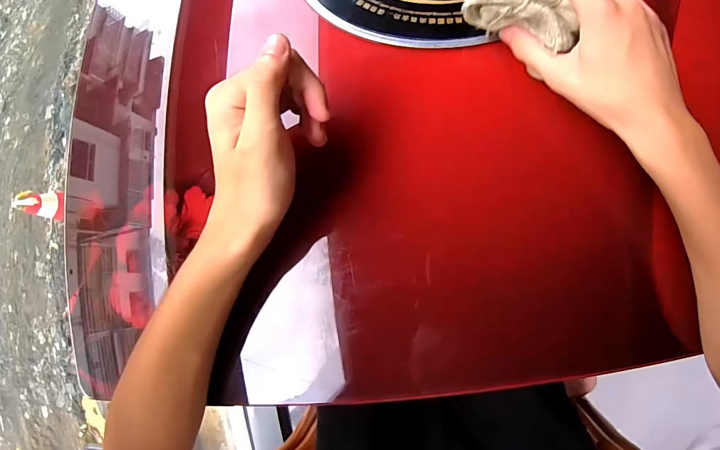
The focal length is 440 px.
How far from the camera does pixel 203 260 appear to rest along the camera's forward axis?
0.269 m

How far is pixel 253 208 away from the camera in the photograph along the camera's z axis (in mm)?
253

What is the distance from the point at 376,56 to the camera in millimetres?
382

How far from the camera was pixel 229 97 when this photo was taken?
0.237 meters

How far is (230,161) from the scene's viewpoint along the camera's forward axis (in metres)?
0.245

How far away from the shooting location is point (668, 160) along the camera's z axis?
225 mm

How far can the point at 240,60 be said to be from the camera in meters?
2.260
